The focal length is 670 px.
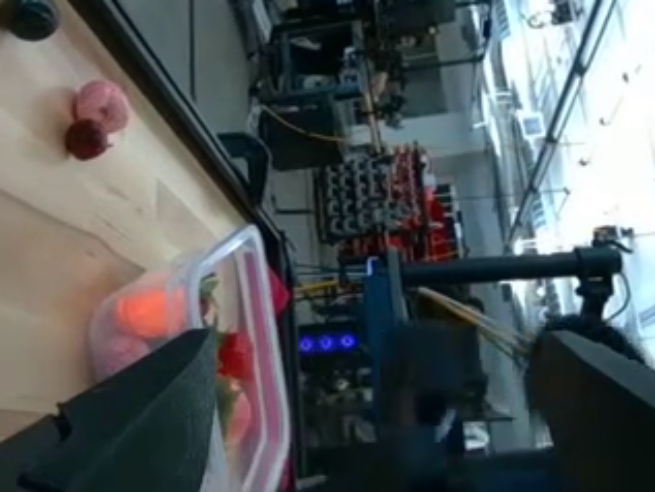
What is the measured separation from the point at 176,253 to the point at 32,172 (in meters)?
0.192

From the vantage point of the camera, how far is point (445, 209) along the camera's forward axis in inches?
180.34

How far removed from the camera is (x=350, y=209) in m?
4.642

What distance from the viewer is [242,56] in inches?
163.65

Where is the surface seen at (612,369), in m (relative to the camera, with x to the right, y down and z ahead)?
(0.038, 0.016, 0.089)

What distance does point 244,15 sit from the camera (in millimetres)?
4177

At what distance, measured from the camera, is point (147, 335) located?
1.185 ft

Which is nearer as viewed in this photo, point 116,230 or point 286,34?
point 116,230

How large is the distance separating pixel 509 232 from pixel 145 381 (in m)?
4.727

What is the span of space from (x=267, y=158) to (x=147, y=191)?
286 mm

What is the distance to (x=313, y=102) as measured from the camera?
15.306 feet

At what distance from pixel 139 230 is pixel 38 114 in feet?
0.399

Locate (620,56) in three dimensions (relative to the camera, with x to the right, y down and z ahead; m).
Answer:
(1.905, -1.230, 4.341)

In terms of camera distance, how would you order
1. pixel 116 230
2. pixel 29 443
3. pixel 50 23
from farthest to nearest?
pixel 116 230
pixel 50 23
pixel 29 443

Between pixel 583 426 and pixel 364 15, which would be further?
pixel 364 15

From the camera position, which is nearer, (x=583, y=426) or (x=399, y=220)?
(x=583, y=426)

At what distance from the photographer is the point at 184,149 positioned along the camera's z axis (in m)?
0.554

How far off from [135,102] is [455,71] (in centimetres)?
454.6

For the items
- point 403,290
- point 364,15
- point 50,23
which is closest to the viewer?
point 50,23

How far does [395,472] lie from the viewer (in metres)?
0.266

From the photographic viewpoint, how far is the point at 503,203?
4.643 metres

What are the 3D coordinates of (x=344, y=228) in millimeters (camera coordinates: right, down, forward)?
(112, -122, 4631)

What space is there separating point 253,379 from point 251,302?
0.213ft
